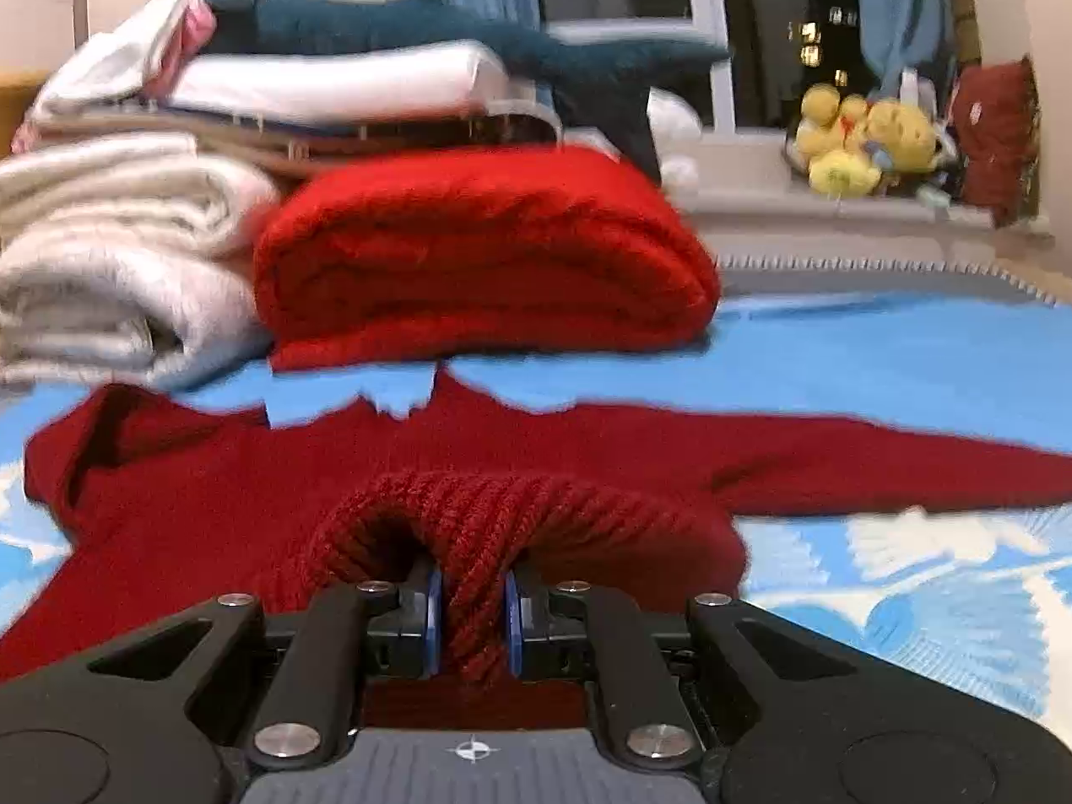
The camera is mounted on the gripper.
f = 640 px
the bright red knit at pixel column 470, row 248 width across	25.9 centimeters
camera range to the dark red knit garment at pixel column 179, row 507	48.1 centimeters
